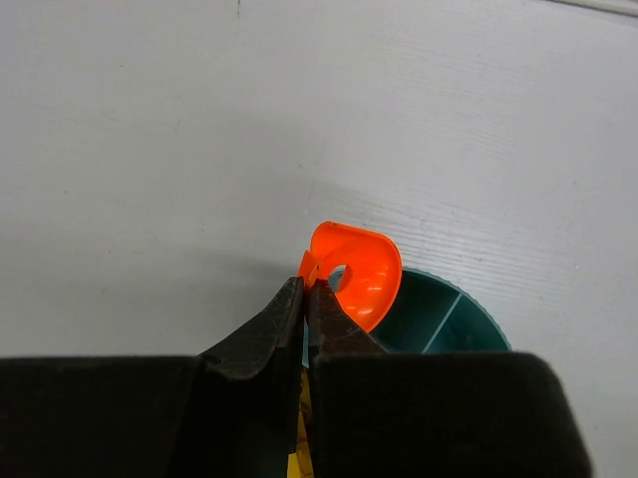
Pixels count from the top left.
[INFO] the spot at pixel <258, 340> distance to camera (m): 0.087
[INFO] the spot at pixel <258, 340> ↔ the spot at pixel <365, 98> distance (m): 0.254
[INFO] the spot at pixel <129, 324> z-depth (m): 0.275
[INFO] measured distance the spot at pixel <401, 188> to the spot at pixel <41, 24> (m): 0.291
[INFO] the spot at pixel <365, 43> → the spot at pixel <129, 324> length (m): 0.273
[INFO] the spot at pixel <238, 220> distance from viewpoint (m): 0.285
